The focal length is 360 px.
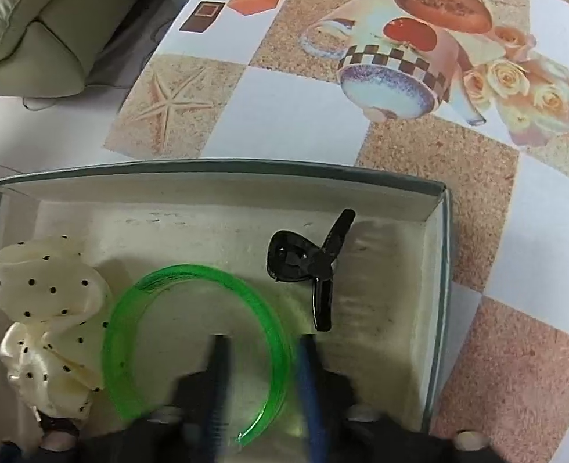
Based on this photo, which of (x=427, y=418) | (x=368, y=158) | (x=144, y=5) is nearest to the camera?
(x=427, y=418)

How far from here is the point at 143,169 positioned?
0.124 m

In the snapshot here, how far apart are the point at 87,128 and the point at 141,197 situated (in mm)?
991

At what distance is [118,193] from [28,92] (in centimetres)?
101.3

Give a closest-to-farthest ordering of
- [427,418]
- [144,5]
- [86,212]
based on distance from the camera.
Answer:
[427,418] → [86,212] → [144,5]

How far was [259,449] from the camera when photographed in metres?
0.120

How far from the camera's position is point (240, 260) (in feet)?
0.454

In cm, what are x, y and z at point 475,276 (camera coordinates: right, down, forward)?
(7.3, 1.6, 12.1)

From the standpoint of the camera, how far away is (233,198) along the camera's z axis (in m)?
0.135

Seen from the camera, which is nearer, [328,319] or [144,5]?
[328,319]

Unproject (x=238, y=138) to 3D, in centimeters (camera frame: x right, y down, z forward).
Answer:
(-2.0, -4.1, 15.5)

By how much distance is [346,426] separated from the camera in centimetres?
7.4

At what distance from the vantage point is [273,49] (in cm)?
16.2

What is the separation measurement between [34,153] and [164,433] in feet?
4.160

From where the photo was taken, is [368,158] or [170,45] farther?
[170,45]

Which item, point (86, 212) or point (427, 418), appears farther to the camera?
point (86, 212)

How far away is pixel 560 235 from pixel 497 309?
1.70 inches

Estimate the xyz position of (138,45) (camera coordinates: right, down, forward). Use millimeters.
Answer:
(-447, -598, 952)

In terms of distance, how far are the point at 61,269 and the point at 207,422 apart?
8.3 centimetres

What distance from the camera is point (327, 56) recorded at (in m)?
0.154

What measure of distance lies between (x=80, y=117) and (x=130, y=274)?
105.1cm

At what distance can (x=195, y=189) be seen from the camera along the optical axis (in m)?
0.134

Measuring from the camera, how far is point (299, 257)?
0.119 meters
